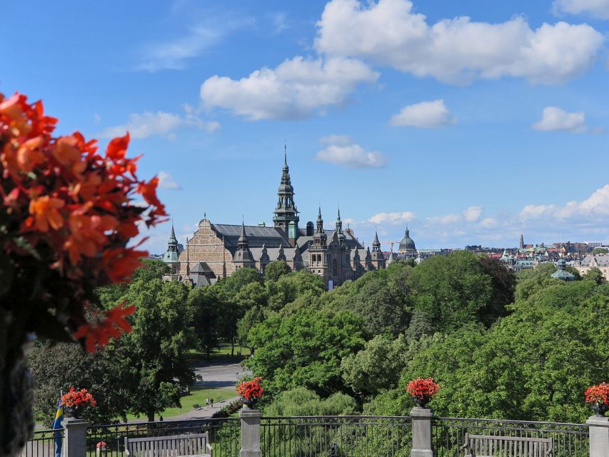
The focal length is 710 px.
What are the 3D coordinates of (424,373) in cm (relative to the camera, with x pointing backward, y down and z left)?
(-2582, 529, -437)

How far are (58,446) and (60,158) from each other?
1057 cm

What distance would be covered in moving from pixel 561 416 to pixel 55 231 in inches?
885

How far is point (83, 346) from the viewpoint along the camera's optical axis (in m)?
2.50

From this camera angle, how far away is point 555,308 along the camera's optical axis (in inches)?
1605

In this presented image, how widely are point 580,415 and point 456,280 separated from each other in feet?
104

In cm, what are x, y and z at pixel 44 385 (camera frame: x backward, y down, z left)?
(-2581, 575, 949)

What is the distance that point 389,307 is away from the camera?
4825 cm

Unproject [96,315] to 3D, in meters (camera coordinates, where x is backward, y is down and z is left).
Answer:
(-2.66, 0.33, 0.79)

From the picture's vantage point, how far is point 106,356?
28924 millimetres

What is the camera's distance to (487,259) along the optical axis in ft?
195

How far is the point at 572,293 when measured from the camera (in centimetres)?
4660

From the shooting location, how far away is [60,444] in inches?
454

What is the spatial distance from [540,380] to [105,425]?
16.0 meters

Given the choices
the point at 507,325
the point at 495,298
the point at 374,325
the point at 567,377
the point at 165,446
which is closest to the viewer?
the point at 165,446

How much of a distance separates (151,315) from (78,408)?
2188cm

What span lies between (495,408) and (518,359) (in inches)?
119

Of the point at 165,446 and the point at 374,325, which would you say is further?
the point at 374,325

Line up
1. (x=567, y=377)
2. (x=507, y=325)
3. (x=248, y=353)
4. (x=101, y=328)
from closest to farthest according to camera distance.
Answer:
(x=101, y=328) → (x=567, y=377) → (x=507, y=325) → (x=248, y=353)

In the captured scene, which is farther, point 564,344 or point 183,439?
point 564,344

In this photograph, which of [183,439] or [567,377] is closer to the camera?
[183,439]

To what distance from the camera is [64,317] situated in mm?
2328

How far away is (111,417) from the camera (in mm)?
27693
